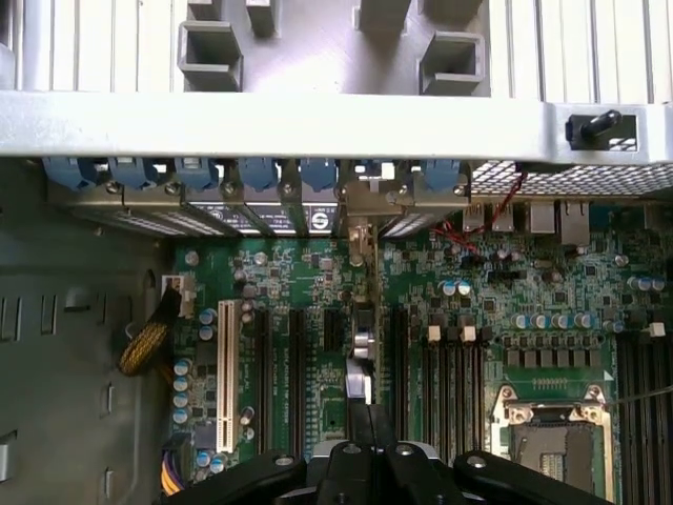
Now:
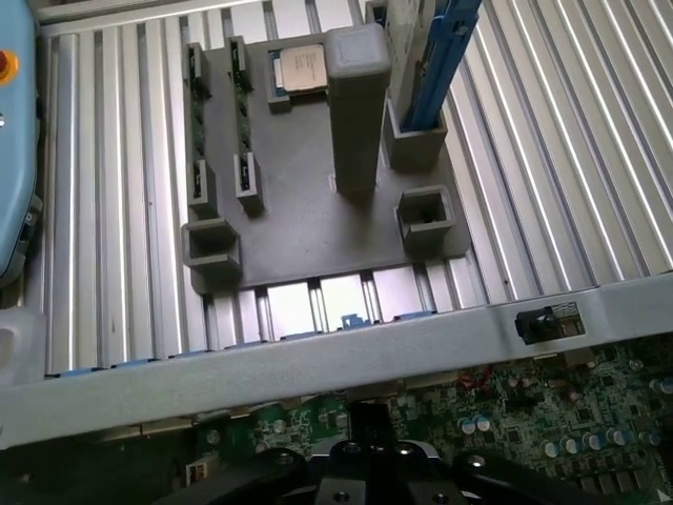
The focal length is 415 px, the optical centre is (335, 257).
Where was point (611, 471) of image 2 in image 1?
[569, 349]
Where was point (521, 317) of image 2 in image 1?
[573, 120]
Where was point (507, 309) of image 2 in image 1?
[559, 109]
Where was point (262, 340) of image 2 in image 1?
hidden
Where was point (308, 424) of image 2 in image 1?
[290, 261]
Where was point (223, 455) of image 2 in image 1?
[200, 277]
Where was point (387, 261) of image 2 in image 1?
hidden
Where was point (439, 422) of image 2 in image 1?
[420, 281]
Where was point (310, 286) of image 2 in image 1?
hidden
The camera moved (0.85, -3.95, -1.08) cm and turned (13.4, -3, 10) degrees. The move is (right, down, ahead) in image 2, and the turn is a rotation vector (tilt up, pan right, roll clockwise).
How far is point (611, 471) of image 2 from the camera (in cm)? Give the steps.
Same point in image 1: (569, 349)
Lens distortion: small
With the camera's turn undone = (569, 349) rotated by (-13.4, 3, -10) degrees = (640, 412)
Parallax in y = 412 - 471 = -59 px
Pixels from centre = 412 - 257 = 155 px
Depth = (focal length * move down - pixels from centre * move ahead) / parallax = (415 * (-3.95) - 155 * (-1.08)) / (-59) = (-1639.25 - (-167.4)) / (-59) = -1471.85 / (-59) = 24.9 cm
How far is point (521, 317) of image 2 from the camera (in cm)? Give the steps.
Same point in image 1: (573, 120)
Lens distortion: small
With the camera's turn undone = (573, 120) rotated by (-13.4, 3, -10) degrees = (569, 180)
Parallax in y = 180 - 317 = -137 px
Pixels from centre = 180 - 257 = -77 px
Depth = (focal length * move down - pixels from centre * move ahead) / parallax = (415 * (-3.95) - (-77) * (-1.08)) / (-137) = (-1639.25 - 83.16) / (-137) = -1722.41 / (-137) = 12.6 cm
